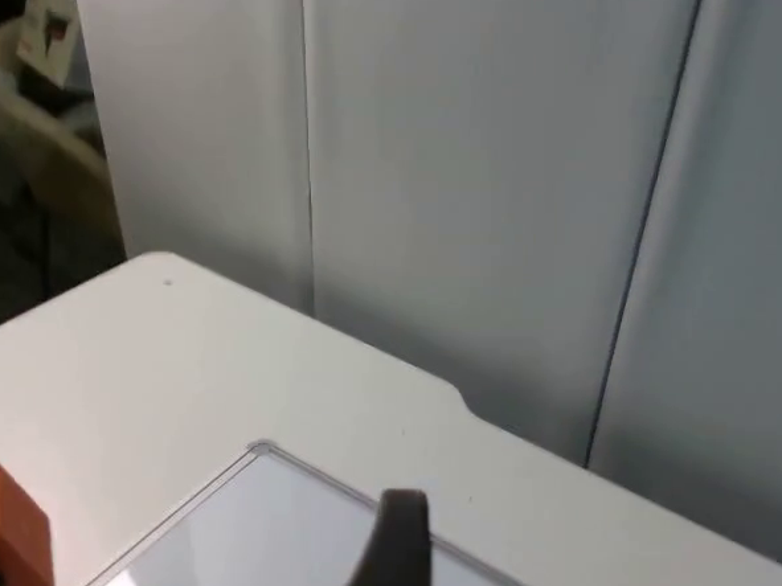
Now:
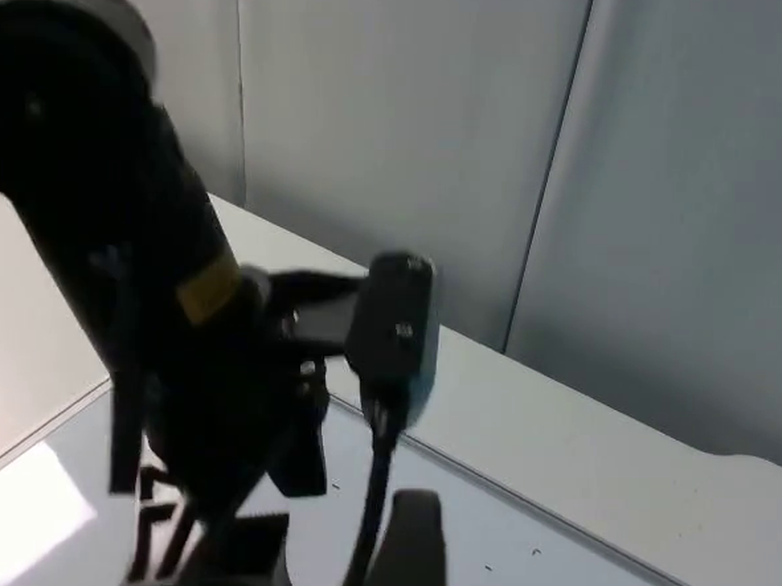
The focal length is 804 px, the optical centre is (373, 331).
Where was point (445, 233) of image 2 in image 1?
[520, 339]
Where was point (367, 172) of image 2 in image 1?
[437, 279]
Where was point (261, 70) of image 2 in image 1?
[329, 183]
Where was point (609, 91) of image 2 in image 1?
[692, 198]
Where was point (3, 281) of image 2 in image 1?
[77, 399]
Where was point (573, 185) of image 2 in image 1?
[657, 291]
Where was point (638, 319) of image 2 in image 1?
[735, 430]
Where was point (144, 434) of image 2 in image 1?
moved
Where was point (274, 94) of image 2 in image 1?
[342, 205]
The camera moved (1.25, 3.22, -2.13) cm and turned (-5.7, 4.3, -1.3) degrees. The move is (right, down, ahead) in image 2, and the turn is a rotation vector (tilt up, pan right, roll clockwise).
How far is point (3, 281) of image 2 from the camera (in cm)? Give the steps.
In image 1: (77, 399)
Lens distortion: small
Without the rotation = (77, 399) rotated by (5.7, -4.3, 1.3) degrees = (7, 312)
Parallax in y = 312 - 281 = 31 px
Pixels from centre = 312 - 331 = -19 px
Depth = (focal length * move down - pixels from centre * move ahead) / parallax = (804 * 3.22 - (-19) * (-2.13)) / 31 = (2588.88 - 40.47) / 31 = 2548.41 / 31 = 82.2 cm
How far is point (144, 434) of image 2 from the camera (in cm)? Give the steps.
In image 1: it moved, so can't triangulate
Depth: about 27.5 cm
